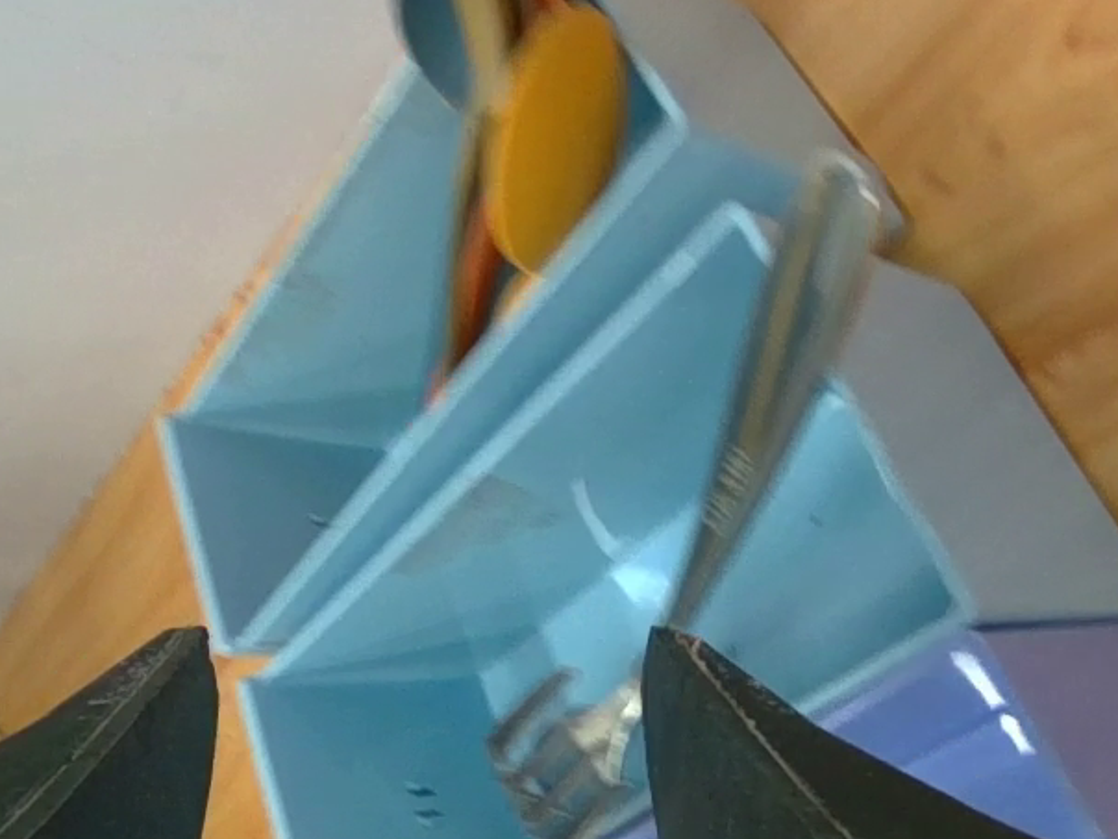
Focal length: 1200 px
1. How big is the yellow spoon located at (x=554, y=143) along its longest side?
4.3cm
